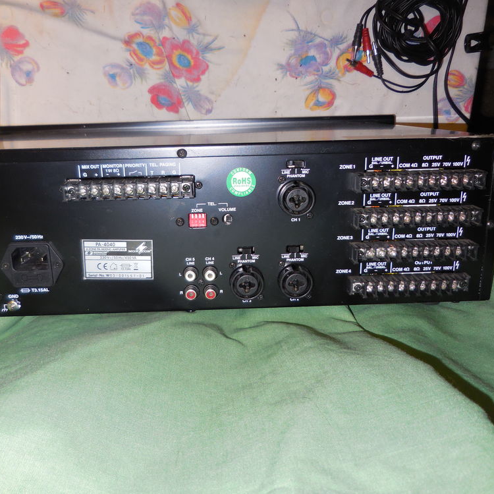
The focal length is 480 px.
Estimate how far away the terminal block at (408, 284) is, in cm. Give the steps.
Opposite edges: (348, 286), (469, 284)
True size ~ 8.7 cm
Size in pixels = sqrt((469 - 348)**2 + (286 - 284)**2) = 121 px
Depth = focal length * true size / size in pixels = 480 * 8.7 / 121 = 34.5 cm
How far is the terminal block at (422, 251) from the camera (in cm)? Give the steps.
Opposite edges: (351, 252), (478, 248)
True size ~ 9.0 cm
Size in pixels = sqrt((478 - 351)**2 + (252 - 248)**2) = 127 px
Depth = focal length * true size / size in pixels = 480 * 9.0 / 127 = 34.0 cm
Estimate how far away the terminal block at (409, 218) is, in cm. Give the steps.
Opposite edges: (353, 218), (482, 215)
True size ~ 9.0 cm
Size in pixels = sqrt((482 - 353)**2 + (218 - 215)**2) = 129 px
Depth = focal length * true size / size in pixels = 480 * 9.0 / 129 = 33.5 cm
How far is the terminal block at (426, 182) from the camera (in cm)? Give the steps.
Opposite edges: (351, 182), (487, 179)
True size ~ 9.3 cm
Size in pixels = sqrt((487 - 351)**2 + (182 - 179)**2) = 136 px
Depth = focal length * true size / size in pixels = 480 * 9.3 / 136 = 32.8 cm
